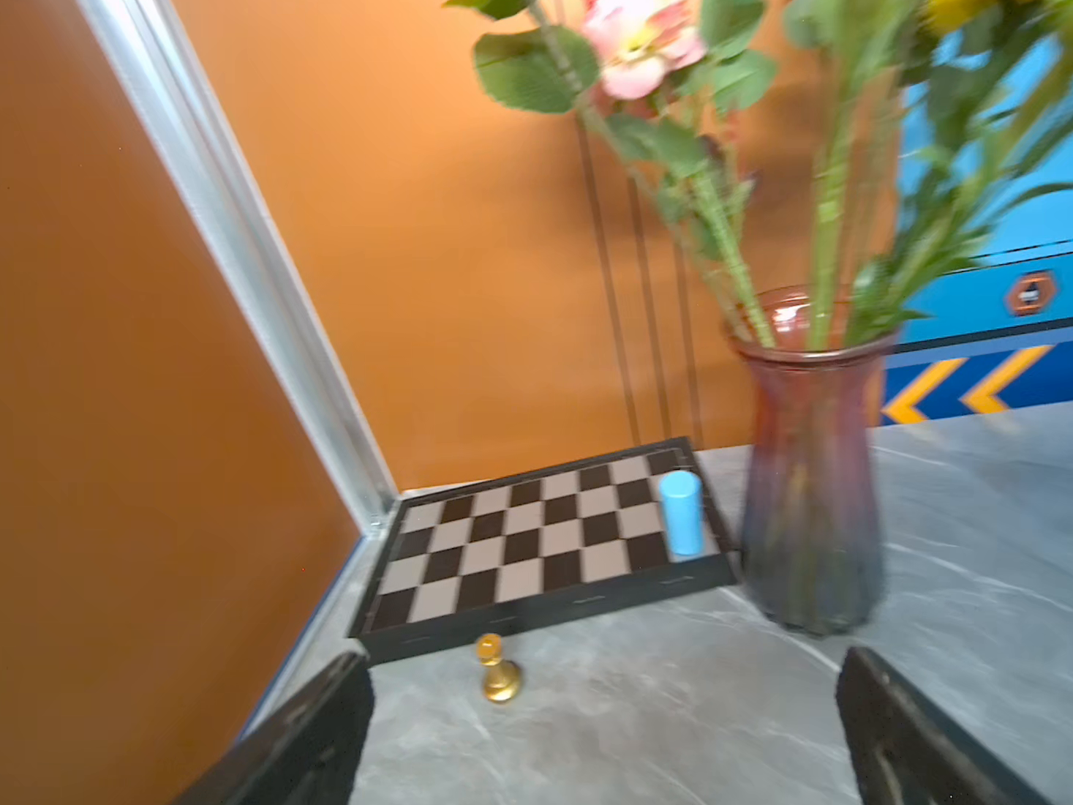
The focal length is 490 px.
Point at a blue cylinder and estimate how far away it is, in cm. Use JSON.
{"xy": [679, 510], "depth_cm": 37.4}
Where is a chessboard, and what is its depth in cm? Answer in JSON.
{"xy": [529, 547], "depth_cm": 43.5}
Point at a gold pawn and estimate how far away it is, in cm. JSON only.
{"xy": [499, 671], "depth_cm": 35.8}
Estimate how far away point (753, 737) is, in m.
0.309
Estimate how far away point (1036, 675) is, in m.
0.307
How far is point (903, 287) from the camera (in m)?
0.237
